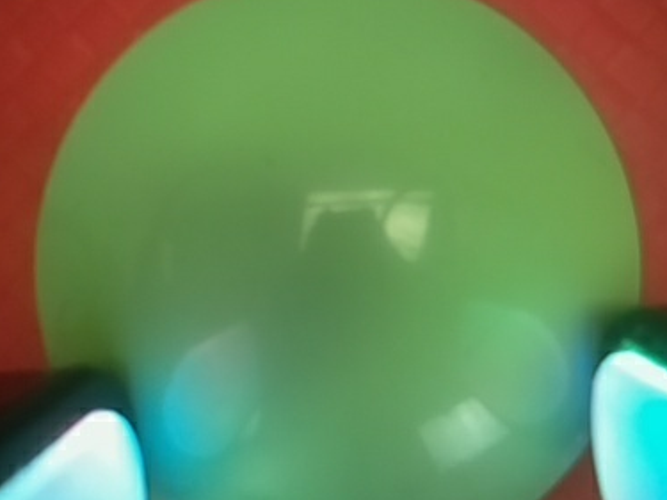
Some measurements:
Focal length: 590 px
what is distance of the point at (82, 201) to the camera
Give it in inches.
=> about 3.6 in
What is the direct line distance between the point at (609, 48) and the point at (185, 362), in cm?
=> about 8.7 cm
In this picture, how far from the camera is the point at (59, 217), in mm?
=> about 93 mm
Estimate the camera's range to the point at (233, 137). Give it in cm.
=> about 9.0 cm
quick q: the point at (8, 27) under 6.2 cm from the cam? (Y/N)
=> N
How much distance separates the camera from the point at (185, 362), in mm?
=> about 90 mm
